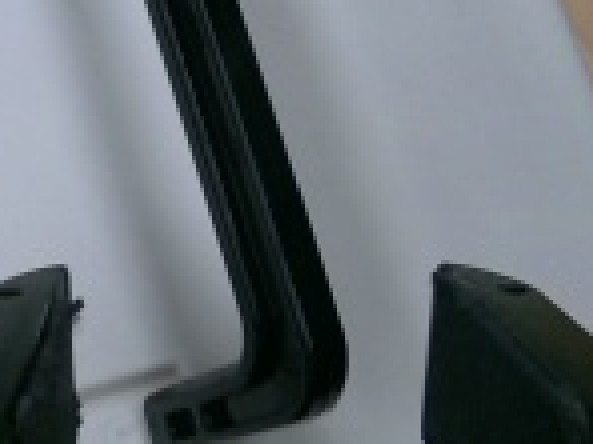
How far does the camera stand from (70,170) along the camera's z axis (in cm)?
15.4

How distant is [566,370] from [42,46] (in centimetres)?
11.7

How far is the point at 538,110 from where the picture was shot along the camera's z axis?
160 mm

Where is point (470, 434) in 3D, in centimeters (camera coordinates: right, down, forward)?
(1.7, 2.2, 9.0)

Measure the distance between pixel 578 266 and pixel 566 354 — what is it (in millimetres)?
80

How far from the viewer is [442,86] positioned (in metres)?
0.159

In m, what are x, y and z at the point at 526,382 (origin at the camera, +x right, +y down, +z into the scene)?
(0.020, 0.014, 0.079)

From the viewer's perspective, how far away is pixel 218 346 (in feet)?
0.481

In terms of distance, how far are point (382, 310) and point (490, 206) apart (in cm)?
2.6

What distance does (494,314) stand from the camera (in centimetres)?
8.7

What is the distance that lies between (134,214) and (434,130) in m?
0.055

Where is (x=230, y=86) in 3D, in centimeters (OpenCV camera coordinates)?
(-0.8, -1.6, 10.5)

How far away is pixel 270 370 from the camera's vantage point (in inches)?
4.19

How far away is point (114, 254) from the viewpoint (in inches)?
5.94

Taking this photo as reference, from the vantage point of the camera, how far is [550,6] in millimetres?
163

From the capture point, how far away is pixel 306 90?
0.518 feet

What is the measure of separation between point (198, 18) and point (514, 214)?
72 millimetres
